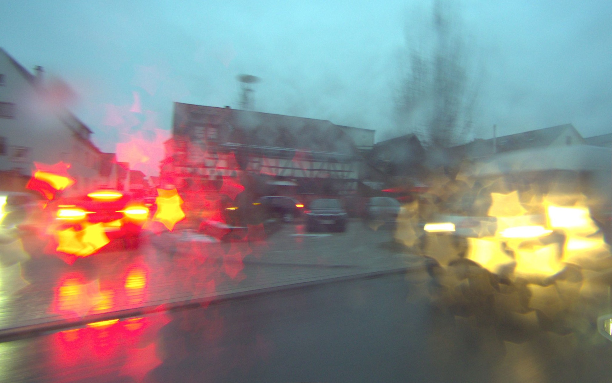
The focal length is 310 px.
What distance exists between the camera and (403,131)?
10552mm

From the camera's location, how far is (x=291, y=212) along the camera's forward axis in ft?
66.3

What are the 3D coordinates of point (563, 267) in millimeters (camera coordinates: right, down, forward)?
(3894, 1087, 4785)

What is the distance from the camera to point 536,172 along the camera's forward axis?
5787 mm

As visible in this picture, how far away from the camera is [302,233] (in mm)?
10956

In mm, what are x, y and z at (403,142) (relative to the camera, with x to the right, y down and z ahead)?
(3162, -1653, 10474)

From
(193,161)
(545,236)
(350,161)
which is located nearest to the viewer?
(545,236)

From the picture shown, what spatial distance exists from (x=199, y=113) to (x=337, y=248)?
711 cm

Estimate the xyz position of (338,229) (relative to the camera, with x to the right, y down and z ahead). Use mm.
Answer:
(1229, 1402, 12867)

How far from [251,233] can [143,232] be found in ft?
10.1

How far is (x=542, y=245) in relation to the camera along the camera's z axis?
15.4 ft

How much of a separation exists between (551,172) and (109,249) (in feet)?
32.1

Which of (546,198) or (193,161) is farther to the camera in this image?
(193,161)

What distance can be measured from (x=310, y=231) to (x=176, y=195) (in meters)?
14.6

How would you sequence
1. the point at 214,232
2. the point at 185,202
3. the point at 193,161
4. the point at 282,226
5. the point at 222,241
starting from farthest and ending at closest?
the point at 185,202, the point at 282,226, the point at 193,161, the point at 214,232, the point at 222,241

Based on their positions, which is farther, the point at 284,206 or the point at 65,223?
the point at 284,206

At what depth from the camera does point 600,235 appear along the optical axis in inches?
201

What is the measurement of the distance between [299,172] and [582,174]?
2728cm

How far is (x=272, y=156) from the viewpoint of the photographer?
30.9 meters

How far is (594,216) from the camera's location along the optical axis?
502cm

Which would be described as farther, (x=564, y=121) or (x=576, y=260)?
(x=564, y=121)

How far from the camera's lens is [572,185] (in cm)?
496

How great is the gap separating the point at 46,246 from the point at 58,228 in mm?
1067
